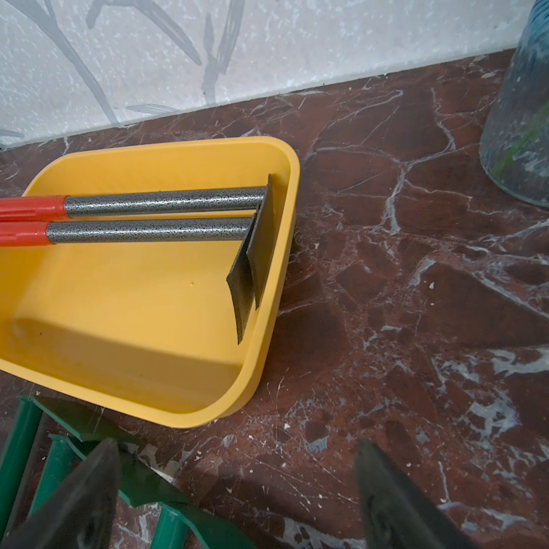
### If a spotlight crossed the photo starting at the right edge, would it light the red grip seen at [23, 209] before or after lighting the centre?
After

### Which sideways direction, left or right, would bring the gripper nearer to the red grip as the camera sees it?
Left

